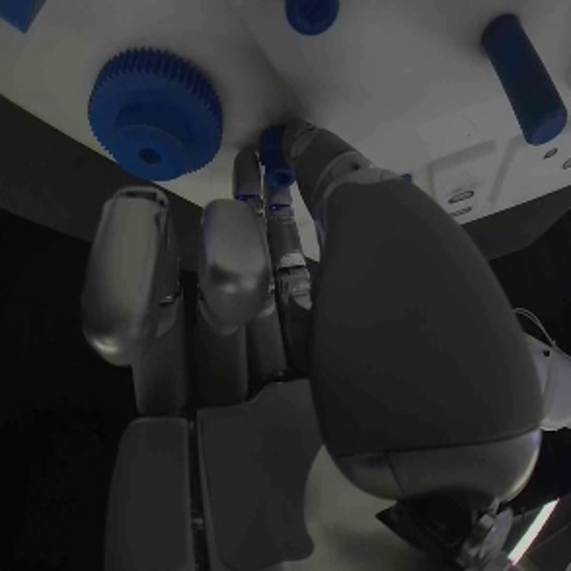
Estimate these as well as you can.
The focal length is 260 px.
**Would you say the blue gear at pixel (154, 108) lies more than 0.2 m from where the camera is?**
no

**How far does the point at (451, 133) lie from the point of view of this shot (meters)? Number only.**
0.125

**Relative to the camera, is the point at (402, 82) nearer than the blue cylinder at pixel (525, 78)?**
no

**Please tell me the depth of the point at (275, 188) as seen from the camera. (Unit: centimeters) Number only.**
13.7

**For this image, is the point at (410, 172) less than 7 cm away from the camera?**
no

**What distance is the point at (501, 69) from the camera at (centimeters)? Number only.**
5.3

